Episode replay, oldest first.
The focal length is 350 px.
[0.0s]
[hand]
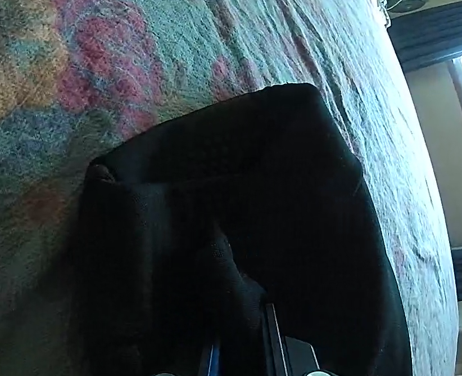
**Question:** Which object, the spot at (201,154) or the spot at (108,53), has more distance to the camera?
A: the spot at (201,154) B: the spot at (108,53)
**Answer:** A: the spot at (201,154)

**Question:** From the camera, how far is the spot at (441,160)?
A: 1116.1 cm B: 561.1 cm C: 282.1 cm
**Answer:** C: 282.1 cm

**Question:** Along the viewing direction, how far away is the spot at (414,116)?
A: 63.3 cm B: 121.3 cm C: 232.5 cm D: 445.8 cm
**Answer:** B: 121.3 cm

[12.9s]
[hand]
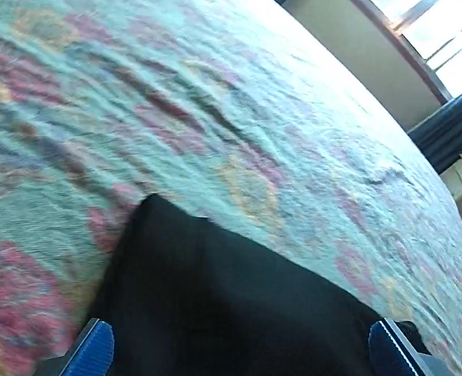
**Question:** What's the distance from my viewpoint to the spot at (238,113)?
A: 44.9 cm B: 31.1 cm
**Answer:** A: 44.9 cm

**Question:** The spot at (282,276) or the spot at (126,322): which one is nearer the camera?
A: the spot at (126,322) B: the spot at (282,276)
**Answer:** A: the spot at (126,322)

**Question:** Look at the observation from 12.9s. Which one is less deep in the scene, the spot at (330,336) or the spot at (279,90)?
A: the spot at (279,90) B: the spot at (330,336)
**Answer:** B: the spot at (330,336)

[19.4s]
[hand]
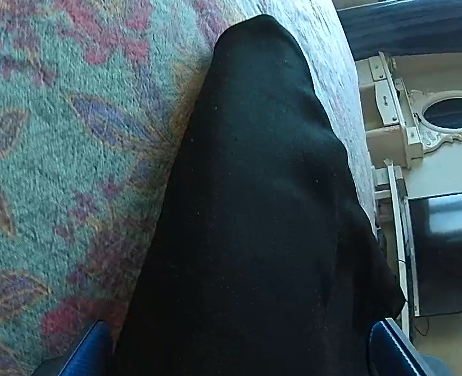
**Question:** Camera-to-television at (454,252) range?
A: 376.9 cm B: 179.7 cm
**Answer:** B: 179.7 cm

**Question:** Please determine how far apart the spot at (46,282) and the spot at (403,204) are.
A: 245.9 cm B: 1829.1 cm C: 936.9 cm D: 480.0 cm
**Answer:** A: 245.9 cm

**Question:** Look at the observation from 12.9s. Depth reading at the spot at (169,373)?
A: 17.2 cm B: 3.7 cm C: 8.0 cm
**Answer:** A: 17.2 cm

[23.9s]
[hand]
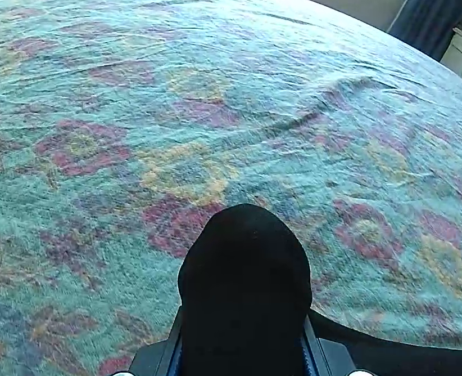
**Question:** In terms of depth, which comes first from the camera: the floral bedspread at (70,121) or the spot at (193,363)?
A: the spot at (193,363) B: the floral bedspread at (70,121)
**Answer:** A: the spot at (193,363)

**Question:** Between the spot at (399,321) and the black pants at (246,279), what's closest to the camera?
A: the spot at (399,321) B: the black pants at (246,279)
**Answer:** B: the black pants at (246,279)

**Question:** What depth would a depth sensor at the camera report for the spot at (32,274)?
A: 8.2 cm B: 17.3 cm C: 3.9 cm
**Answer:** B: 17.3 cm

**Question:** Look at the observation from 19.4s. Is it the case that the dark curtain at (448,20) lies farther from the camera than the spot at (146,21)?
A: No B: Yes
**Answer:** B: Yes

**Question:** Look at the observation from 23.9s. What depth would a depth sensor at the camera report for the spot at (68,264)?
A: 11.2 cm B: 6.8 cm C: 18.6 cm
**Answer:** C: 18.6 cm

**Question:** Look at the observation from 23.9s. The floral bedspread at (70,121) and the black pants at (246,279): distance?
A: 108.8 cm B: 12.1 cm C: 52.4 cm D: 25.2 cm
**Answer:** D: 25.2 cm

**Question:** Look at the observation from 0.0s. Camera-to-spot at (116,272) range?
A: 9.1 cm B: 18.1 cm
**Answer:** A: 9.1 cm

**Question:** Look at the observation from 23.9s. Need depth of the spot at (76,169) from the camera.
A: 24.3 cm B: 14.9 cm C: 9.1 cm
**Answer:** A: 24.3 cm

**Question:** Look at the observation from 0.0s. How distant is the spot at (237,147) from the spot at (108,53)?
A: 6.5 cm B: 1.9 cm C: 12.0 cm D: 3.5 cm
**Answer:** A: 6.5 cm

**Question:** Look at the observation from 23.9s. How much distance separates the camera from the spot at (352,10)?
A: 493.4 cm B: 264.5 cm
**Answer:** B: 264.5 cm

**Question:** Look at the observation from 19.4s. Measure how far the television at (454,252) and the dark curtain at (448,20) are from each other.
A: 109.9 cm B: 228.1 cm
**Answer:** B: 228.1 cm

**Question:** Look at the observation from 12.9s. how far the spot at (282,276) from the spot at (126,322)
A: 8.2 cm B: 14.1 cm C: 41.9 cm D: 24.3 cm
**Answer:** B: 14.1 cm

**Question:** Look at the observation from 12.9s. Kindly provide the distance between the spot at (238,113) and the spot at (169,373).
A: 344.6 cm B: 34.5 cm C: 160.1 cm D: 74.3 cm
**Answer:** B: 34.5 cm

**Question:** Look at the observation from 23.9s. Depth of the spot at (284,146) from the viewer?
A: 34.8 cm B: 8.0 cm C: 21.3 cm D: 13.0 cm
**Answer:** A: 34.8 cm

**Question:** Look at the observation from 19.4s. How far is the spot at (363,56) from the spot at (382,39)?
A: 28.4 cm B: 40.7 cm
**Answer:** A: 28.4 cm

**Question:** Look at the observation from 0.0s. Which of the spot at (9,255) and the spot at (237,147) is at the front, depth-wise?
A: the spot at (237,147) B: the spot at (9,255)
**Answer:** B: the spot at (9,255)

